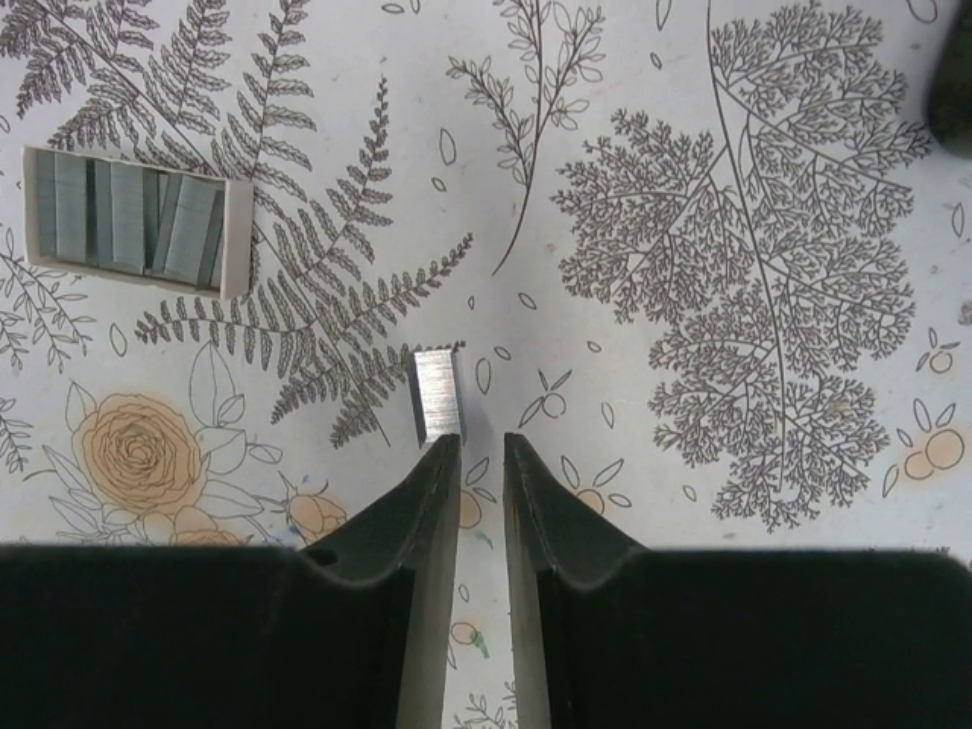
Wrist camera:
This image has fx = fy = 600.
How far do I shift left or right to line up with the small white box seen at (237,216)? left: 6.1 cm
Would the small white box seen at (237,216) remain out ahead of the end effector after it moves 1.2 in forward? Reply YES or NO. YES
